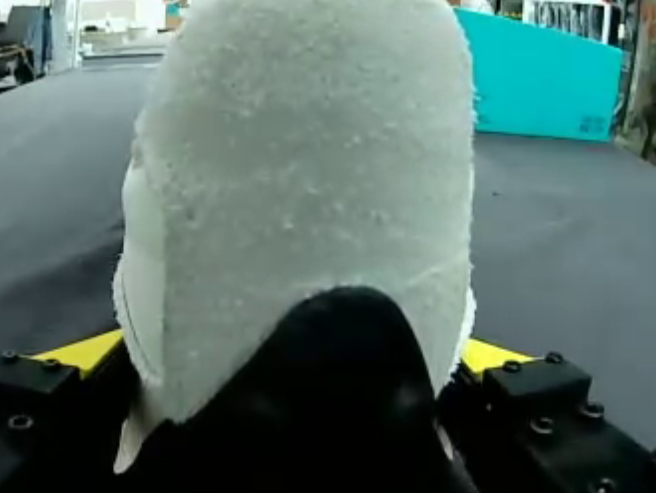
Question: If I'm looking through this camera, how far away is the spot at pixel (2, 172) in metres? Tell me briefly.
Answer: 0.247 m or so.

Question: Checking: how far is the spot at pixel (130, 272) from my camera right now in metres? Tell me briefly.
Answer: The camera is 0.075 m from the spot at pixel (130, 272).

Question: Depth difference? the spot at pixel (565, 148) vs. the spot at pixel (248, 328). In metres, please. Tell me briefly.
Answer: Roughly 0.373 m farther from the camera.

